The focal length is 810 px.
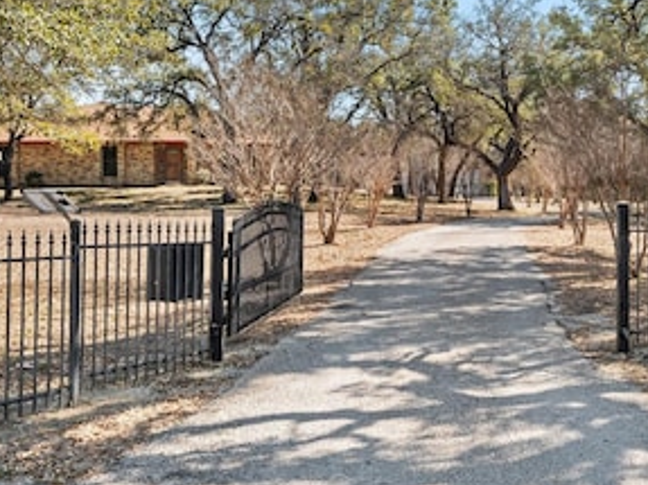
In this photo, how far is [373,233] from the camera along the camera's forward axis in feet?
79.5

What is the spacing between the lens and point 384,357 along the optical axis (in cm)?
815

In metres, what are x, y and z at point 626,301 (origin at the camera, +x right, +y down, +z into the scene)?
(3.03, 0.61, 7.86)

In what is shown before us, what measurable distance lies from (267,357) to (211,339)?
0.56m

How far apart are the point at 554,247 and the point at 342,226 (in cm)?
894

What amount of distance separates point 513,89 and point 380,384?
2772cm

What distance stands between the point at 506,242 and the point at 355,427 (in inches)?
617

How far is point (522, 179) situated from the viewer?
2018 inches

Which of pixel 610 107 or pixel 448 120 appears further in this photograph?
pixel 448 120

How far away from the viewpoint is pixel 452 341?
8.86 meters

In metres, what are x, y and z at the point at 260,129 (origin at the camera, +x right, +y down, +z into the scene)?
(-1.14, -2.15, 15.53)

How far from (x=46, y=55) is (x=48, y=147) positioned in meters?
45.4

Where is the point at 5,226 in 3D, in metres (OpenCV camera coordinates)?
(-9.08, -0.60, 25.82)

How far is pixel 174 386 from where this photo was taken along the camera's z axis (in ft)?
23.8

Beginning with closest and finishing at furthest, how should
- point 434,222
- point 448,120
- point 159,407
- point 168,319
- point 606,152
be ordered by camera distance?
point 159,407
point 168,319
point 606,152
point 434,222
point 448,120

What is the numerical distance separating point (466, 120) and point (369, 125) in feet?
42.6

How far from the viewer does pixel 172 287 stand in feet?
26.2

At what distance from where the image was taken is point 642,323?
9.59 metres

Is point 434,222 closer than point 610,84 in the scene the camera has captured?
No

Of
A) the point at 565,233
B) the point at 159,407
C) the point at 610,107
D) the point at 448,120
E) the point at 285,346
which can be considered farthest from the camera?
the point at 448,120

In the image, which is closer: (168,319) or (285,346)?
(285,346)

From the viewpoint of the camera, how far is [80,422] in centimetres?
628

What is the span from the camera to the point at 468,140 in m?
37.8
